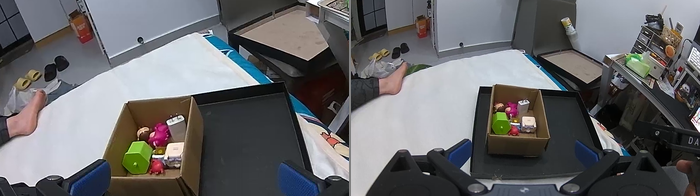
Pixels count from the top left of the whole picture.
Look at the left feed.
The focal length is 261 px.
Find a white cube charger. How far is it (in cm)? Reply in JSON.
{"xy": [174, 153], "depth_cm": 44.3}
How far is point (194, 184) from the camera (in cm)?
39.3
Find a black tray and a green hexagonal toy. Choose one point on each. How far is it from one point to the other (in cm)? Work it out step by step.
Black tray: at (249, 141), depth ≈ 48.4 cm
Green hexagonal toy: at (137, 158), depth ≈ 44.8 cm
Difference across the image ≈ 20.7 cm
Depth difference = 48.4 - 44.8 = 3.6 cm
Total distance = √(difference across the image² + depth difference²) = √(20.7² + 3.6²) = 21.0 cm
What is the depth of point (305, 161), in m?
0.41
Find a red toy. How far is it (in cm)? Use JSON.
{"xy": [156, 166], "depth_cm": 45.4}
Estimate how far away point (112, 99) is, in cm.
69.1
